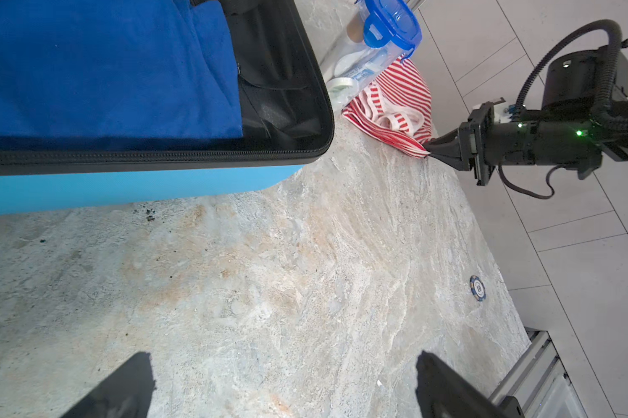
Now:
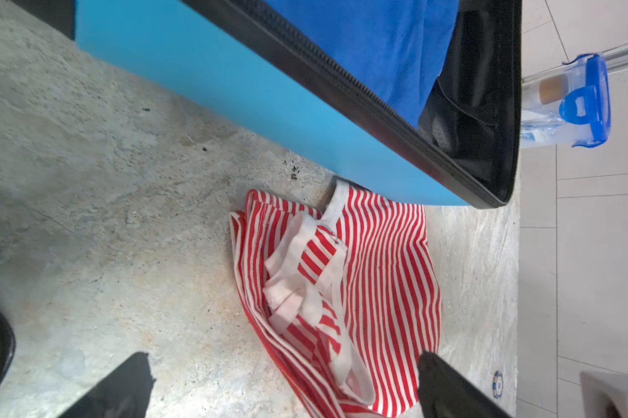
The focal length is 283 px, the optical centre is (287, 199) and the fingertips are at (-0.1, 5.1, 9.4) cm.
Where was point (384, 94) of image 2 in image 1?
[189, 116]
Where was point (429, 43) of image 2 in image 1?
[213, 53]
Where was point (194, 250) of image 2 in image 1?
[63, 327]
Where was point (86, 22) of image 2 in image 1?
out of view
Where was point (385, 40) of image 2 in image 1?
[169, 74]
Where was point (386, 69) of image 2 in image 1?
[182, 93]
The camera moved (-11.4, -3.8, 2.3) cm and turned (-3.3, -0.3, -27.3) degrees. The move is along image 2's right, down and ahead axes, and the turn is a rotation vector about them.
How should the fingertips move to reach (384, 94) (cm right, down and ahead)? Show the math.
In image 1: (189, 116)
Lens distortion: small
With the camera's turn undone = (189, 116) rotated by (3.3, 0.3, 27.3) degrees = (242, 62)
Disparity in x = 242 - 384 = -142 px
Pixels from centre = 242 - 287 = -45 px
Depth = (focal length * move right - pixels from centre * move ahead) / disparity = (283 * (-11.4) - (-45) * 2.3) / (-142) = (-3226.2 - (-103.5)) / (-142) = -3122.7 / (-142) = 22.0 cm
Right of the camera: about 7.6 cm
Down from the camera: about -7.7 cm
Offset = (right, down, depth) - fingertips = (7.6, -7.7, 22.0) - (-0.1, 5.1, 9.4) = (7.7, -12.8, 12.6) cm
Would closing now pinch that exact spot? no
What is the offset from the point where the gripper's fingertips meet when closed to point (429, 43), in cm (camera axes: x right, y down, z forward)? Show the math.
In image 1: (213, 53)
Lens distortion: small
With the camera's turn undone = (213, 53) rotated by (3.3, 0.3, 27.3) degrees = (294, 14)
Disparity in x = 294 - 429 = -135 px
Pixels from centre = 294 - 287 = 7 px
Depth = (focal length * move right - pixels from centre * move ahead) / disparity = (283 * (-11.4) - 7 * 2.3) / (-135) = (-3226.2 - 16.1) / (-135) = -3242.3 / (-135) = 24.0 cm
Right of the camera: about 12.0 cm
Down from the camera: about -12.4 cm
Offset = (right, down, depth) - fingertips = (12.0, -12.4, 24.0) - (-0.1, 5.1, 9.4) = (12.1, -17.5, 14.6) cm
Would closing now pinch that exact spot? no
